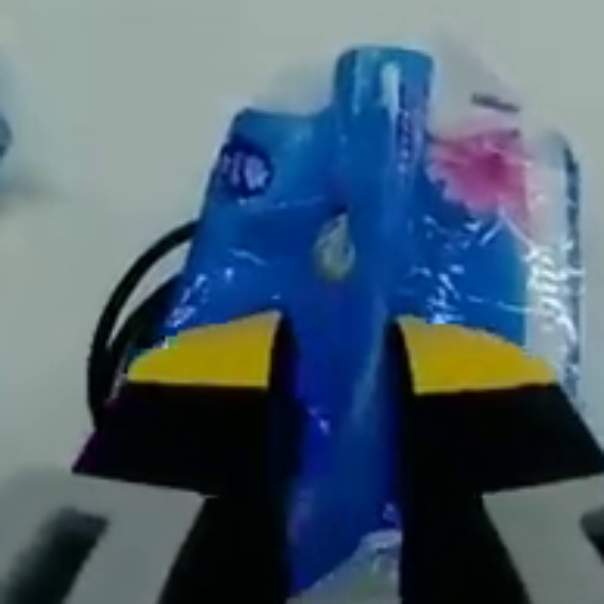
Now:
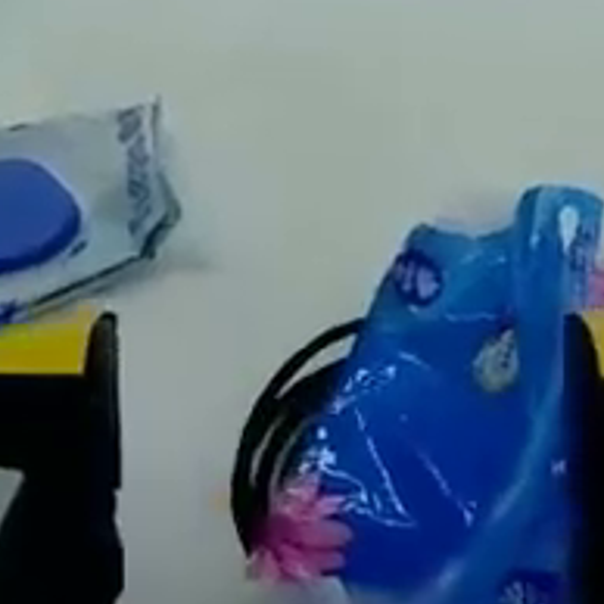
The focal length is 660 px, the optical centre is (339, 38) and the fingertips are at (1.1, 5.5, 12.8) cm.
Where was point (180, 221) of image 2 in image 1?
[12, 143]
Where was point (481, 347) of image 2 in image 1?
[318, 232]
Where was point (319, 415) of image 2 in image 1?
[160, 332]
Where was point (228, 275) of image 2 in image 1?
[67, 196]
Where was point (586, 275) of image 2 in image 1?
[419, 151]
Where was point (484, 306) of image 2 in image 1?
[316, 189]
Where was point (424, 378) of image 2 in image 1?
[263, 275]
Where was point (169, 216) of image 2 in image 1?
[1, 139]
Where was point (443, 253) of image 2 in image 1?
[270, 138]
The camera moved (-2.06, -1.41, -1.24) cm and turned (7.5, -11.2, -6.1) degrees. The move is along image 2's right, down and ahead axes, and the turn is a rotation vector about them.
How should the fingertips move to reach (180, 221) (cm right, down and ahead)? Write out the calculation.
Match in image 1: (12, 143)
Lens distortion: too large to triangulate
Depth ~ 28.4 cm
Right of the camera ~ -7.2 cm
Down from the camera ~ 8.3 cm
From the fingertips = (right, down, depth) - fingertips = (-7.2, 8.3, 28.4) - (1.1, 5.5, 12.8) = (-8.3, 2.8, 15.6) cm
Between the fingers? no
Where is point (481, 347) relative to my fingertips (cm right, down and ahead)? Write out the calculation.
Match in image 1: (318, 232)
Lens distortion: too large to triangulate
Depth ~ 16.9 cm
Right of the camera ~ 4.0 cm
Down from the camera ~ 8.7 cm
From the fingertips = (right, down, depth) - fingertips = (4.0, 8.7, 16.9) - (1.1, 5.5, 12.8) = (2.9, 3.2, 4.1) cm
Between the fingers? no
